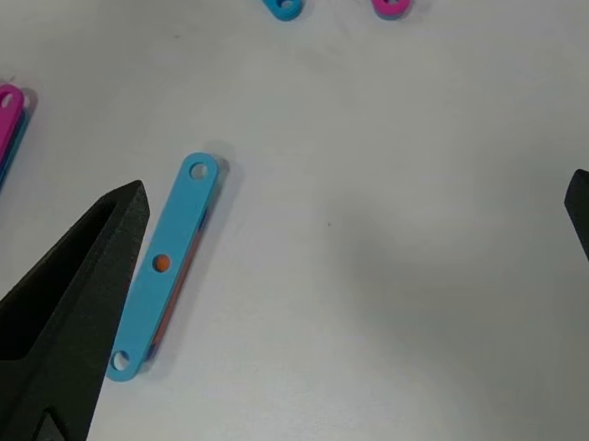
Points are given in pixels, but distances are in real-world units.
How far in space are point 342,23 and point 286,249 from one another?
5.07 inches

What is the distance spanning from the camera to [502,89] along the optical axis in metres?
0.272

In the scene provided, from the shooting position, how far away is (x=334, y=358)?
25.8 centimetres

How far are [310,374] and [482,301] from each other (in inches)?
3.45

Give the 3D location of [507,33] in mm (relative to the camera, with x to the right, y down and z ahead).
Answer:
(111, -97, 278)

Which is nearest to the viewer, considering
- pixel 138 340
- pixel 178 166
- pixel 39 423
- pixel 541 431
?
pixel 39 423

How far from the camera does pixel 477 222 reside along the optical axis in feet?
0.854

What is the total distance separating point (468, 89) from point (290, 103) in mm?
93

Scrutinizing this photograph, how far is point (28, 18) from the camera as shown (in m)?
0.337

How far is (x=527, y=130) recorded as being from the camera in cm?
26.5

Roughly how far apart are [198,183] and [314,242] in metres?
0.066

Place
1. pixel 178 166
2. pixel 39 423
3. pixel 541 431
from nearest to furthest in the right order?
pixel 39 423 → pixel 541 431 → pixel 178 166

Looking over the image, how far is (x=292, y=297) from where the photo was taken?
26.9 cm

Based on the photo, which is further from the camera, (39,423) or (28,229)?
(28,229)

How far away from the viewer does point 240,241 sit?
0.280 m

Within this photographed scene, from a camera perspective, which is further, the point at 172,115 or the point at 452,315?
the point at 172,115

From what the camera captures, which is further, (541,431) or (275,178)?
(275,178)

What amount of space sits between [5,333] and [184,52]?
0.825 feet

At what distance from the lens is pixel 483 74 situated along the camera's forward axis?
0.276m

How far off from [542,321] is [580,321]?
0.016 metres

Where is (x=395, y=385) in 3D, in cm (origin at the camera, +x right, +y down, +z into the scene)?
(4.7, 7.6, 25.0)

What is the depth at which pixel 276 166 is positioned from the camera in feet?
0.937

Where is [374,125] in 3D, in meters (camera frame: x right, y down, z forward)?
(0.041, -0.049, 0.281)
